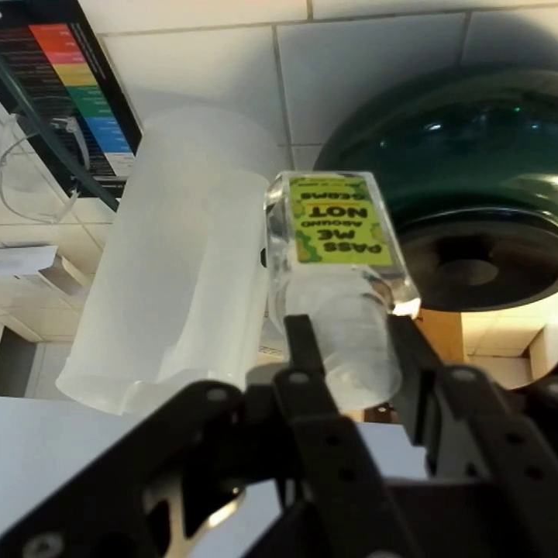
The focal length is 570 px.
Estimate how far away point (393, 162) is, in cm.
33.9
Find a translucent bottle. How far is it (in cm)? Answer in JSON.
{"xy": [339, 280], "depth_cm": 17.4}
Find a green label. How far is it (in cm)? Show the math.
Position in the image: (335, 219)
Edges: (294, 220), (379, 220)
Apparent span = 379 - 294 = 85 px
Actual span ≈ 2.9 cm
Distance from the camera = focal length × actual span / apparent span = 570 × 2.9 / 85 = 19.4 cm
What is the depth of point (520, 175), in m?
0.33
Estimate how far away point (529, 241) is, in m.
0.35
